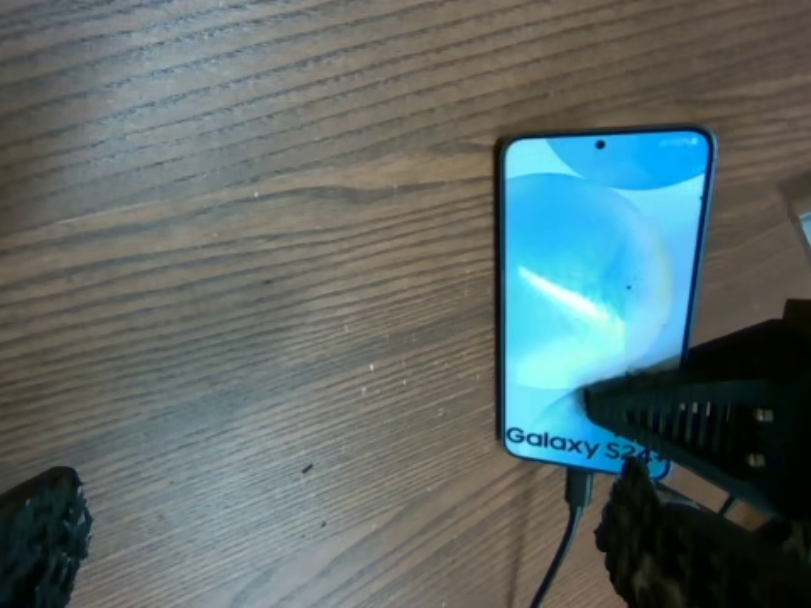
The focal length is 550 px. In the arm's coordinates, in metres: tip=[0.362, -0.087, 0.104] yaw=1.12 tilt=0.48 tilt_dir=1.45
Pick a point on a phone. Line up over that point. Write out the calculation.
Phone: pixel (604, 191)
Where the gripper would land: (210, 311)
Error right in the image: about 0.151 m
Error up in the image: about 0.040 m
Image right, in the arm's axes = (cos(yaw), sin(yaw)) = (cos(1.12), sin(1.12)) = (0.436, 0.900)
Image up, in the arm's axes = (-sin(yaw), cos(yaw)) = (-0.900, 0.436)
Move = error right * image right + error up * image up = 0.151 * (0.436, 0.900) + 0.040 * (-0.900, 0.436) = (0.030, 0.153) m
Target = tip + move = (0.362, -0.087) + (0.030, 0.153) = (0.392, 0.066) m
Distance to move = sqrt(0.030^2 + 0.153^2) = 0.156 m
Lined up already (within 0.02 m)? 0.156 >= 0.02, so no
